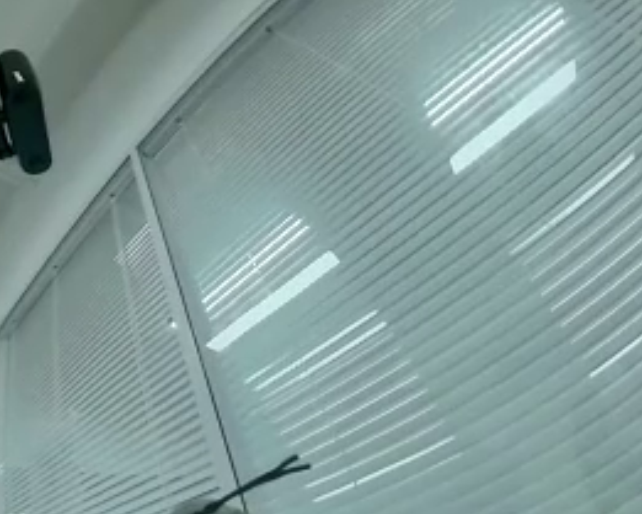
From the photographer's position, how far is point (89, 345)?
0.815 metres

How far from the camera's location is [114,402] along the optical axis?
67.6cm

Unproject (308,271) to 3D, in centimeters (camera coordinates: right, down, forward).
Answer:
(-1.9, 2.3, 59.9)

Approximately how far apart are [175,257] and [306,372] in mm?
430

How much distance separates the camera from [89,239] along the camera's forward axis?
1.070m

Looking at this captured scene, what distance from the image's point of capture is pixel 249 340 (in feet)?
1.934

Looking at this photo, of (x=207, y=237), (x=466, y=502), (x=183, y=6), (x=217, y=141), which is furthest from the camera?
(x=183, y=6)

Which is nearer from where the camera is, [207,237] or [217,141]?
[207,237]

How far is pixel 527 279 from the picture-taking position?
451mm

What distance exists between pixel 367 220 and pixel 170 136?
2.446 feet

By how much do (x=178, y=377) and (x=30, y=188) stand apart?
5.797 ft

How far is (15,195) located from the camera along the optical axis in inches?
69.49

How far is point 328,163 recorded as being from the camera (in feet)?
2.238

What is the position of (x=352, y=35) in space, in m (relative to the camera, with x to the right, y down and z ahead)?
(0.091, -0.479, 0.814)

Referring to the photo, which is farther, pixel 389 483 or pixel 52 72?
pixel 52 72

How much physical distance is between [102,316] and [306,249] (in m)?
0.602

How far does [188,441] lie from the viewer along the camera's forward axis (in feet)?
1.792
